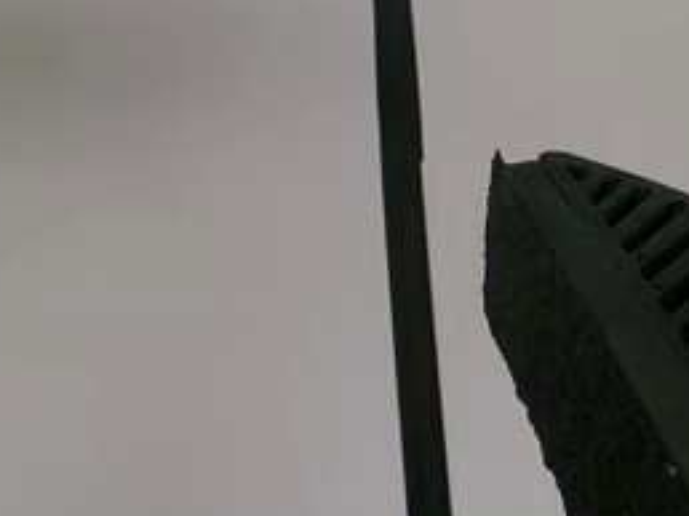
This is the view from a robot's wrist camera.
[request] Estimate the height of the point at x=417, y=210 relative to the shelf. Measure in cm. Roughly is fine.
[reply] 0
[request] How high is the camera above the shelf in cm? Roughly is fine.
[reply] 43
